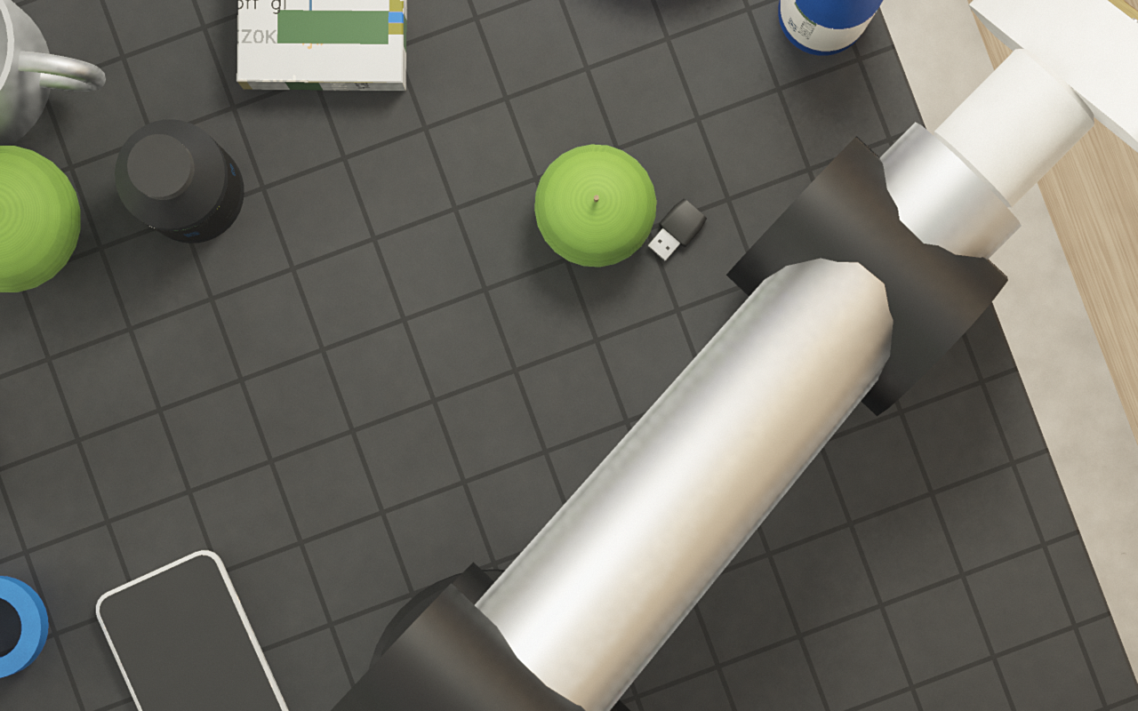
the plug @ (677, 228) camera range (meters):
1.32
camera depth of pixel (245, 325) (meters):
1.33
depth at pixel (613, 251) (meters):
1.28
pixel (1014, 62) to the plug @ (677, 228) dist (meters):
0.19
